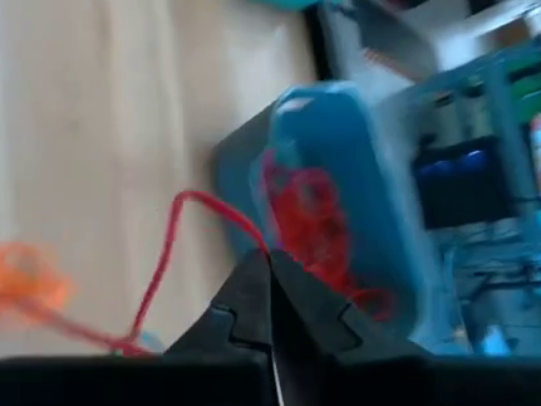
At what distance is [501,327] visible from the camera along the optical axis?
9.665ft

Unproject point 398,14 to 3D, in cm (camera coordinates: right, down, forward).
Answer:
(93.4, -139.2, 313.8)

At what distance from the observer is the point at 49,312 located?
0.156 m

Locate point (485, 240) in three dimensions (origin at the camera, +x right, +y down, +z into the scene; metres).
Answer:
(1.370, 0.243, 2.796)

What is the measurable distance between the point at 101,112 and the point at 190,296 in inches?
4.04

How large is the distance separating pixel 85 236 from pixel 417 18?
380.6cm

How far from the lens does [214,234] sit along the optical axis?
231mm

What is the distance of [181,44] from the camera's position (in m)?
0.239

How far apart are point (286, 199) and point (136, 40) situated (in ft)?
0.436

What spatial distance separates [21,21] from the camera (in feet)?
0.551

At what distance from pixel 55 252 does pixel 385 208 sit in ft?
0.685

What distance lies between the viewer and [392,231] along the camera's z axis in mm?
289

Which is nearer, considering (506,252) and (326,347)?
(326,347)

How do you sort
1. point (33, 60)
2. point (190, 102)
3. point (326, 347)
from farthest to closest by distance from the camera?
1. point (190, 102)
2. point (33, 60)
3. point (326, 347)

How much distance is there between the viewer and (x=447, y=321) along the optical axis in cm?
259.2

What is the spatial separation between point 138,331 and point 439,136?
3.126 metres

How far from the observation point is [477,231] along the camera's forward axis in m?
2.797

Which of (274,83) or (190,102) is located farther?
(274,83)

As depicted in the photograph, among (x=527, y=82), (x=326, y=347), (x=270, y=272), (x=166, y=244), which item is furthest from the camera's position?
(x=527, y=82)

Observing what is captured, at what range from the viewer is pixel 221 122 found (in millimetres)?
253

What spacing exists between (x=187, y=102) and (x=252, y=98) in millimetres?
60

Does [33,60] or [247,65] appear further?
[247,65]

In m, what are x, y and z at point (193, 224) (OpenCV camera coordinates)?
(-0.043, 0.012, 0.222)
